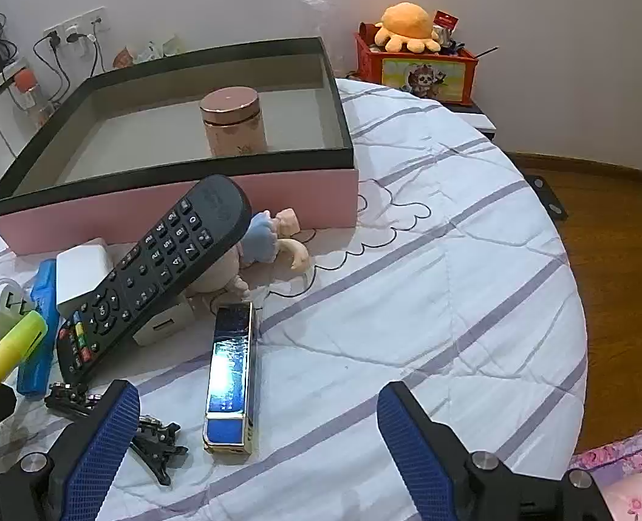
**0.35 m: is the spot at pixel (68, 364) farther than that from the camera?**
No.

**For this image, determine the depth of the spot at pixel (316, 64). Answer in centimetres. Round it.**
37

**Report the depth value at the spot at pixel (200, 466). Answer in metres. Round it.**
0.15

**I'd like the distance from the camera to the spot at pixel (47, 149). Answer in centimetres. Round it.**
29

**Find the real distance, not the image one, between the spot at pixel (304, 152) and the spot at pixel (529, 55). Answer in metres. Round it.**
1.39

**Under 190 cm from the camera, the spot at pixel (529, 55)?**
Yes.

